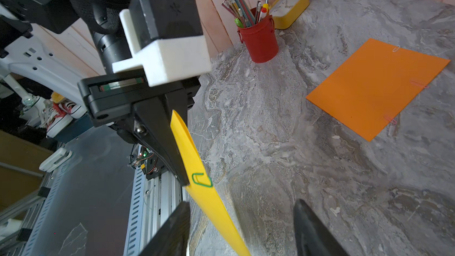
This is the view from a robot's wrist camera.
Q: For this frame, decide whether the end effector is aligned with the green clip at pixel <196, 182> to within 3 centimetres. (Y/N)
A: N.
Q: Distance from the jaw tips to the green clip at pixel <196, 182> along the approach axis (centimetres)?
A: Looks like 3.9 centimetres.
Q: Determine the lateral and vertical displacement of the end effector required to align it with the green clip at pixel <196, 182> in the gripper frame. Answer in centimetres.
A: Move the gripper 3.7 centimetres left and 2.4 centimetres down.
